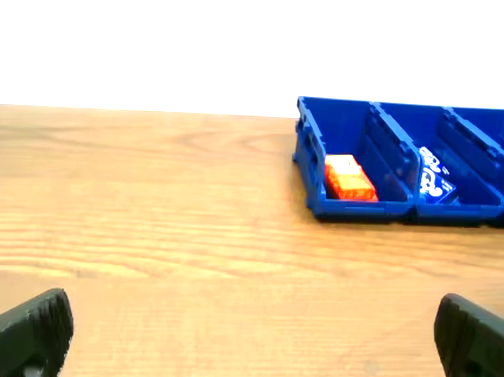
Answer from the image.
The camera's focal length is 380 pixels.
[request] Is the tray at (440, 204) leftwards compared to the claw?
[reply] no
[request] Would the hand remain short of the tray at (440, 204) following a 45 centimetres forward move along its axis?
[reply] no
